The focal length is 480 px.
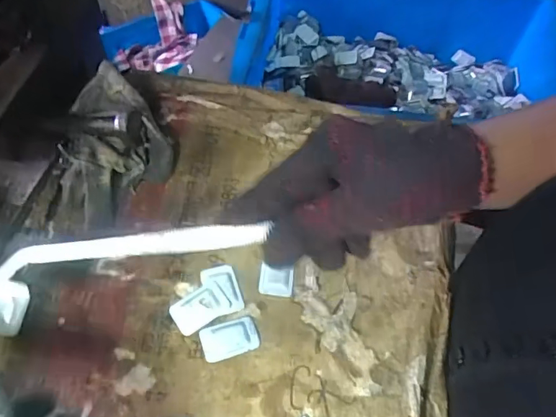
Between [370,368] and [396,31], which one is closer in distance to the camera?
[370,368]

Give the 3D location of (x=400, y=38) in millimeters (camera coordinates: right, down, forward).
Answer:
(225, -312, 874)

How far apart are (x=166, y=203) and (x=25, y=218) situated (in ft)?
0.35

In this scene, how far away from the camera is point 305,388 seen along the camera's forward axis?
337 millimetres

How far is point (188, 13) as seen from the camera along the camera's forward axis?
62.85 inches

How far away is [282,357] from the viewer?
35.0 centimetres

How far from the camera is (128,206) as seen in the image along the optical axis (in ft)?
1.31

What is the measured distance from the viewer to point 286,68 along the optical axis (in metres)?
0.79

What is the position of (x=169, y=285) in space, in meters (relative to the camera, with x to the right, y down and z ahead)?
(-0.084, 0.059, 0.371)

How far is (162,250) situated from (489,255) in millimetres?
207

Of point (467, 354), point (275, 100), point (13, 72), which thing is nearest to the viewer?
point (467, 354)

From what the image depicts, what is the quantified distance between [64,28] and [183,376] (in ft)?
1.31

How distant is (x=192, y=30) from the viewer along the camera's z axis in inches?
64.48

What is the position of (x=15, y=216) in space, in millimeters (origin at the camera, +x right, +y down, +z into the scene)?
(-203, 6, 376)

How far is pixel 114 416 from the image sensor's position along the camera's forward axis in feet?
1.04

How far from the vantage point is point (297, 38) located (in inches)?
33.01

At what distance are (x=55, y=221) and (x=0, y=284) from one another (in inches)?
4.68

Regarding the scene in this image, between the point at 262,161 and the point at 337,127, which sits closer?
the point at 337,127

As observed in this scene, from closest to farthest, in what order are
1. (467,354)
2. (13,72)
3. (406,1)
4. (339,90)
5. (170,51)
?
(467,354) < (13,72) < (339,90) < (406,1) < (170,51)

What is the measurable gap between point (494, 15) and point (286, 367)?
2.503ft

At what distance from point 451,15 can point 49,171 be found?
2.390 ft

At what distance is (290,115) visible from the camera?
462 millimetres

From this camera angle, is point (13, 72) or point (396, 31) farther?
point (396, 31)
